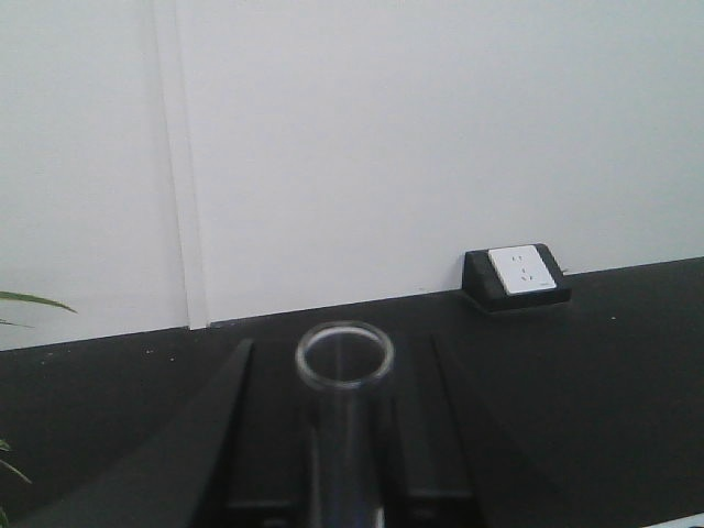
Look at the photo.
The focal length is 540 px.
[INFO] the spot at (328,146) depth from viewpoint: 0.774 m
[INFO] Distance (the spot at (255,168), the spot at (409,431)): 0.693 m
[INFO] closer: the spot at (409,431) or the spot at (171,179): the spot at (409,431)
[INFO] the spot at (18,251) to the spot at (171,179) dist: 0.212 m
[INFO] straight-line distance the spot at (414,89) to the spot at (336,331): 0.727 m
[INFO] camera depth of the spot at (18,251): 0.703 m
